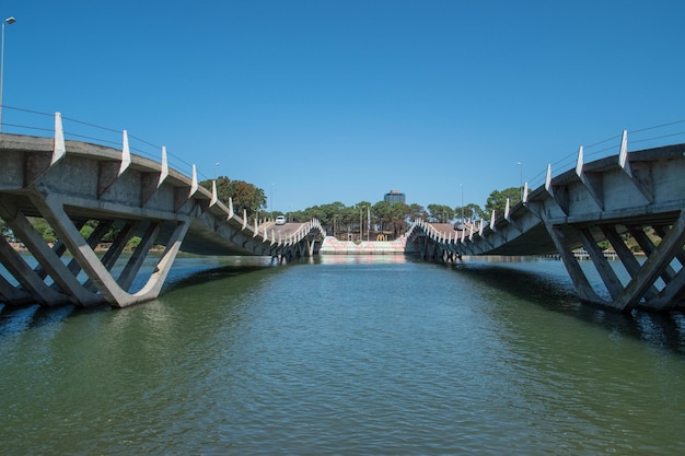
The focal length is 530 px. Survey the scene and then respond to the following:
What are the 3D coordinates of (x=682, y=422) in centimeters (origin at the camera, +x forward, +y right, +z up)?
(1105, 714, -409)

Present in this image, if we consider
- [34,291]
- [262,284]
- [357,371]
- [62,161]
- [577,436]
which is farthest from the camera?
[262,284]

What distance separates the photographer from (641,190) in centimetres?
2117

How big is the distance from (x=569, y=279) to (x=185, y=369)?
141ft

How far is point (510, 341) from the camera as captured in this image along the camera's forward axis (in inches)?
765

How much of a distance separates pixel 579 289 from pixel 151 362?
78.7 ft

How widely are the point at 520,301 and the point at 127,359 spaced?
76.3 ft

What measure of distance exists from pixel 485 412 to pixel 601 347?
883 centimetres

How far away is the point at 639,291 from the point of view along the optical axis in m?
23.1

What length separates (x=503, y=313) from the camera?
26672 millimetres

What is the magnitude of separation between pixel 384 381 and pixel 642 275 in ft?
47.7

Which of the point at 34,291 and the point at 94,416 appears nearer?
the point at 94,416

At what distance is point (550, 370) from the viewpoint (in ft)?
50.4

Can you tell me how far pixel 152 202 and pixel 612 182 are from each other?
23.1 m

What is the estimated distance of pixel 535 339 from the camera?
19828 millimetres

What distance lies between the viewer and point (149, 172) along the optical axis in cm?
2691

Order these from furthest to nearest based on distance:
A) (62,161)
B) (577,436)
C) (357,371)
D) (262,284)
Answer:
(262,284) > (62,161) > (357,371) > (577,436)

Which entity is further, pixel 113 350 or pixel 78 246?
pixel 78 246

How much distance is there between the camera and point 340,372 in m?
14.8

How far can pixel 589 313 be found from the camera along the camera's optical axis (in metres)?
26.0

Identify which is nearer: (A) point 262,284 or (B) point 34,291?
(B) point 34,291

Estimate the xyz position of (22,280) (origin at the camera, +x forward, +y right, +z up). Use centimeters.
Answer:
(2473, -1505, -247)

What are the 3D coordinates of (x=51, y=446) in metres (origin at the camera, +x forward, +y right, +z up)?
(9.60, -5.30, -3.99)
